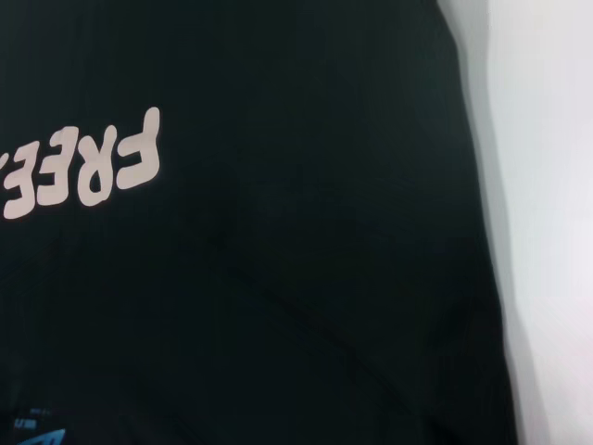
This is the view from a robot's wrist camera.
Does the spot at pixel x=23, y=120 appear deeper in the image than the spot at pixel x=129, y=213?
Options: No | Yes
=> Yes
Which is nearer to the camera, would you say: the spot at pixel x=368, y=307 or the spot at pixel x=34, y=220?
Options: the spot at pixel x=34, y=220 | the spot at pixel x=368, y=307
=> the spot at pixel x=368, y=307
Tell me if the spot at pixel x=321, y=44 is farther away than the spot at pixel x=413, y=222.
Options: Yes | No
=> Yes
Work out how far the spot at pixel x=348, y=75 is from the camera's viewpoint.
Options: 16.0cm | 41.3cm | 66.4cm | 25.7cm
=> 25.7cm
